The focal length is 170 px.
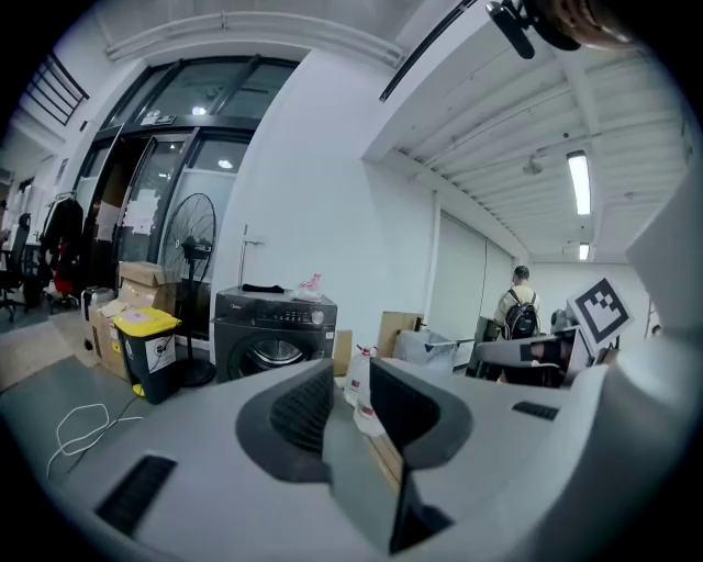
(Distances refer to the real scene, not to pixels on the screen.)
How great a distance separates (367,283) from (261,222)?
1.20 metres

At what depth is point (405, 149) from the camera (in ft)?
5.55

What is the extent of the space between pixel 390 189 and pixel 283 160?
4.036 feet

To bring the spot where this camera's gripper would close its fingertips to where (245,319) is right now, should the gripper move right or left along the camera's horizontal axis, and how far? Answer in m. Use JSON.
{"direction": "left", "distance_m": 0.511}

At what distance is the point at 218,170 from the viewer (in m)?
1.44

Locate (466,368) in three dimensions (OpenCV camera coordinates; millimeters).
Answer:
(2106, 1617, 2502)

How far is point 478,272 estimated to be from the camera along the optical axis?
2845mm

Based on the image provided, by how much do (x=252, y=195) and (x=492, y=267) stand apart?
4.52 meters

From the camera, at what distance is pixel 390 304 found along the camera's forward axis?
189.4cm

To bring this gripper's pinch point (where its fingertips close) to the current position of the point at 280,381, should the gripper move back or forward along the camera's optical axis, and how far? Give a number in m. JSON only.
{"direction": "back", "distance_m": 0.033}

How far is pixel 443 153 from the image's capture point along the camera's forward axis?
1.53m

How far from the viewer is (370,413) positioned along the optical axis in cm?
97.3

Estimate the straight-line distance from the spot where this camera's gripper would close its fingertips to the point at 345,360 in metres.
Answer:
1.74

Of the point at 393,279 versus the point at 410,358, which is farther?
the point at 393,279

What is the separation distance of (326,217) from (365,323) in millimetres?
1177

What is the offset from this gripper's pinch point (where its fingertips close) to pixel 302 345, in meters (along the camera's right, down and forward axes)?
(-0.260, 0.276, 0.687)

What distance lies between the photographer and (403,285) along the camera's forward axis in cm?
195.7

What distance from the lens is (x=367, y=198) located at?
1.72m

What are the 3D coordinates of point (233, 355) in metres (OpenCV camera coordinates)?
(-0.589, 0.370, 0.682)

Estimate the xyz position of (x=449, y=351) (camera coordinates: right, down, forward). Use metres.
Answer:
(1.047, 0.763, 1.553)

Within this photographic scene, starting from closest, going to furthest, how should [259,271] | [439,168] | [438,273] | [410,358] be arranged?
[259,271], [410,358], [439,168], [438,273]

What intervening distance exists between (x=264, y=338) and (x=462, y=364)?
333.0 cm

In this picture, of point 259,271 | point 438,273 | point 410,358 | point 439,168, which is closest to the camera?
point 259,271

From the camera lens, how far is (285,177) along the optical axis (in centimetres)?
138.3

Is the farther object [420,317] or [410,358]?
[420,317]

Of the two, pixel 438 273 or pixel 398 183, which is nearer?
pixel 398 183

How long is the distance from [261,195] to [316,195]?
0.52m
